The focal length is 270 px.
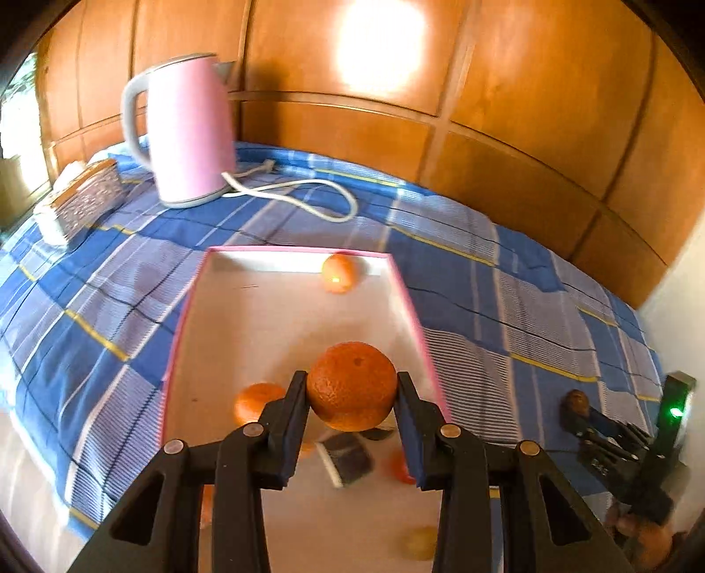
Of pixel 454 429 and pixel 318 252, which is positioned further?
pixel 318 252

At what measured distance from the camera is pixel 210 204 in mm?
354

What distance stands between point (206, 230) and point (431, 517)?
0.384 metres

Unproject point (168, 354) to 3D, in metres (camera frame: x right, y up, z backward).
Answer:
(-0.154, -0.040, -0.189)

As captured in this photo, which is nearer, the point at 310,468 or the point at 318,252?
the point at 310,468

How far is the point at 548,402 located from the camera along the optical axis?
0.222 meters

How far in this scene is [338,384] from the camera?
0.097 meters

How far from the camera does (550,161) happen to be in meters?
0.341

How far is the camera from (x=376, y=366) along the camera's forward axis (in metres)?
0.103

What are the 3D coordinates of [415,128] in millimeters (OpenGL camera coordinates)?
(114, 310, -385)

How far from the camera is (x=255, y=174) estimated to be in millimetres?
432

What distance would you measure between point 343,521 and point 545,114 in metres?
0.599

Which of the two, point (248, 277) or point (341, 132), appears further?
point (341, 132)

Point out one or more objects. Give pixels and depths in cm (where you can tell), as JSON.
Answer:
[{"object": "pink electric kettle", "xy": [185, 132], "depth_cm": 26.3}, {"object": "patterned box", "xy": [83, 198]}, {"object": "white cord", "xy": [299, 189]}, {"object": "white wall", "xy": [679, 290]}, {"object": "pink-rimmed tray", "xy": [408, 310], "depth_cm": 23.2}]

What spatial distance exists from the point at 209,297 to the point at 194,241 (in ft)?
0.380

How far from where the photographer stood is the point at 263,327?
22.3 centimetres

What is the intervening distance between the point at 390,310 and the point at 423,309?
0.137ft

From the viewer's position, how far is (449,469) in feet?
0.203
